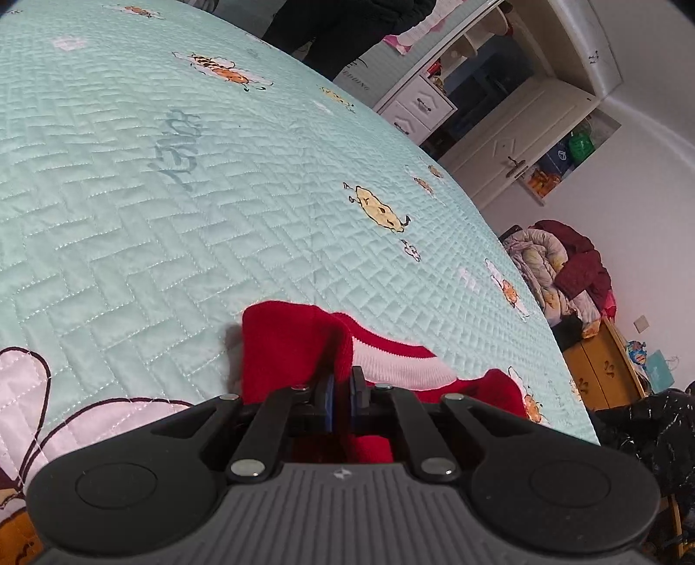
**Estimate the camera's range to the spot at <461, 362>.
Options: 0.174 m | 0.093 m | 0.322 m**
0.322 m

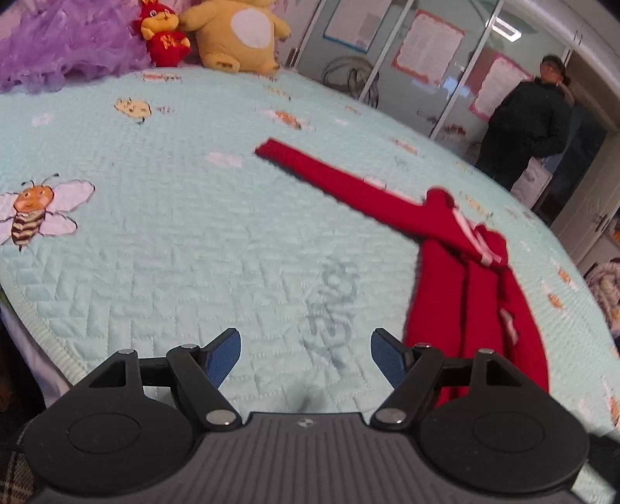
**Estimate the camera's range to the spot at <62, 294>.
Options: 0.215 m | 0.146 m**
0.146 m

